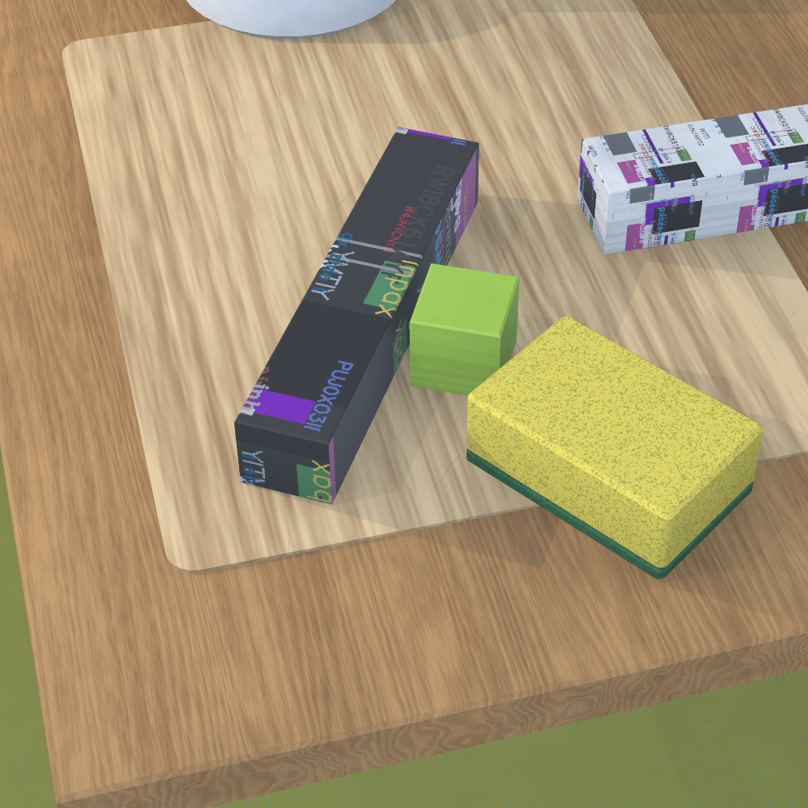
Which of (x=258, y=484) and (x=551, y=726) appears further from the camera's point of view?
(x=258, y=484)

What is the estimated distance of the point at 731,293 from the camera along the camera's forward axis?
0.861 meters

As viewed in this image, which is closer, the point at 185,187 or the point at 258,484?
the point at 258,484

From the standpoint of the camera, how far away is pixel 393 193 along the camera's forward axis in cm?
85.5

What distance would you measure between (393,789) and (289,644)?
79.5 cm

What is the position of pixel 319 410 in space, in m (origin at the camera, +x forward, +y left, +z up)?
(0.758, 0.034, -0.002)

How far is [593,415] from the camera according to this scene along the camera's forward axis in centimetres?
75.2

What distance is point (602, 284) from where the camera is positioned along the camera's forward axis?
0.866 meters

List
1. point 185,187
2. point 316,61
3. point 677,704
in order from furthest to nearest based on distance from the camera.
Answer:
point 677,704, point 316,61, point 185,187

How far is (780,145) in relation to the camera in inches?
34.54

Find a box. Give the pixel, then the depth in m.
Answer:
(356, 318), 0.796 m

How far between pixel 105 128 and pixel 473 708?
0.401 m

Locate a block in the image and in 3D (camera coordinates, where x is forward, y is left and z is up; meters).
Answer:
(462, 328), at (0.788, -0.025, 0.032)

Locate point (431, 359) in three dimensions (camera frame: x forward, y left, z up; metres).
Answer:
(0.804, -0.012, 0.019)

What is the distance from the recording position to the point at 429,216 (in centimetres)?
84.4

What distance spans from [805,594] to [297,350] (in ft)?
0.755

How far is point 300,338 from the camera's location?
78.8cm

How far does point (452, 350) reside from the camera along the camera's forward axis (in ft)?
2.615

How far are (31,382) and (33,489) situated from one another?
65 millimetres
